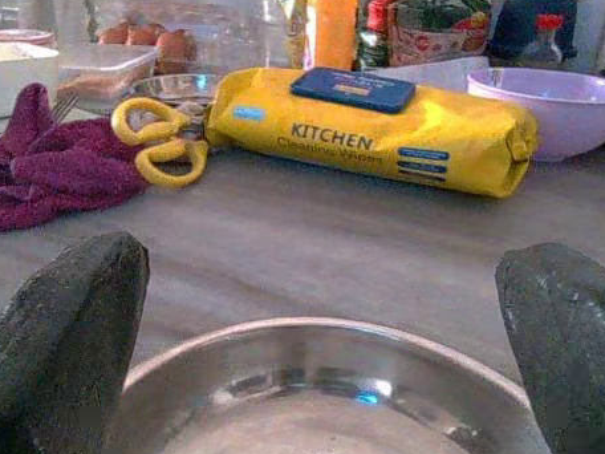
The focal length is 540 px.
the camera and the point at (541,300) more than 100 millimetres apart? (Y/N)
N
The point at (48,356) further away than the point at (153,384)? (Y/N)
N
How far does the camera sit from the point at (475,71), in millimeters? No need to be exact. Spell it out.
Five hundred fourteen millimetres
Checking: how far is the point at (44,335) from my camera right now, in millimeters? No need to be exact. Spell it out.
Sixty-one millimetres
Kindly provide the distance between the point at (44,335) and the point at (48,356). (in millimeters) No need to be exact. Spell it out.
Three millimetres
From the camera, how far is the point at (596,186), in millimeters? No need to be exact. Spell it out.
Four hundred fifteen millimetres
